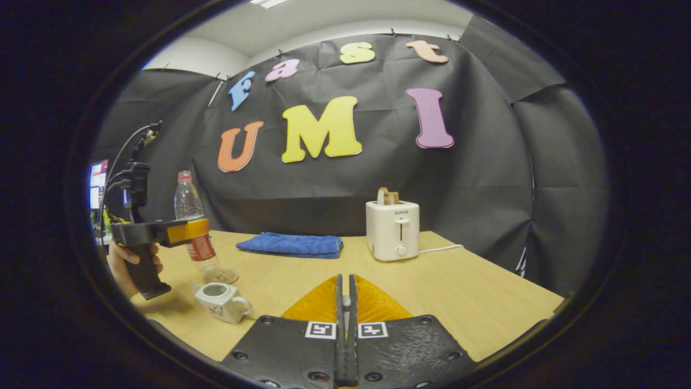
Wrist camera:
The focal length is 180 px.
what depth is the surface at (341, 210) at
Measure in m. 0.724 meters.
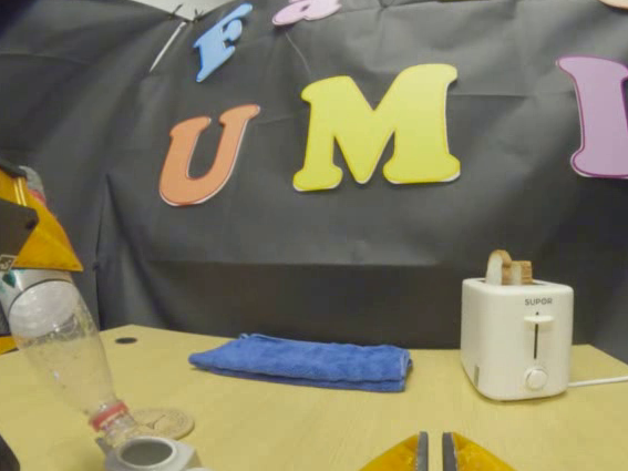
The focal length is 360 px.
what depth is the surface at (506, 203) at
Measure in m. 0.602 meters.
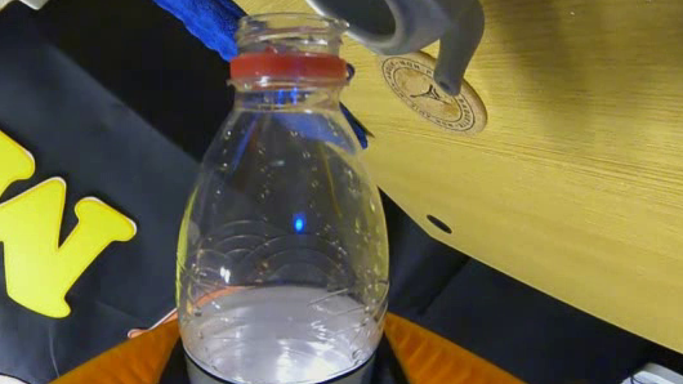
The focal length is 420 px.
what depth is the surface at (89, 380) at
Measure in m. 0.089 meters.
